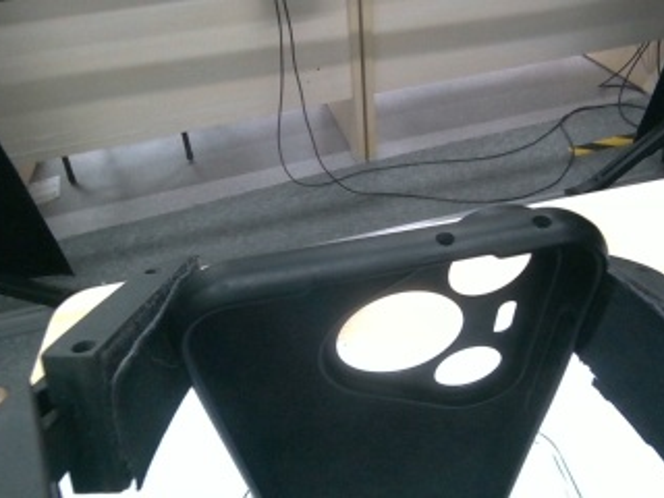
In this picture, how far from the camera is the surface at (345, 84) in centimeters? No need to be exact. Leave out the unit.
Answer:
133
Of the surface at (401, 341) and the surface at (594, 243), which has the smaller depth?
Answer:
surface at (594, 243)
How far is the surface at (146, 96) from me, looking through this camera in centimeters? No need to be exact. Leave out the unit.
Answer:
121
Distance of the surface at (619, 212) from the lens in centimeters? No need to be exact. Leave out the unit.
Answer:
34
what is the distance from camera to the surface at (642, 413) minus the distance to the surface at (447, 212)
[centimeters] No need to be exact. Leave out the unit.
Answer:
-133
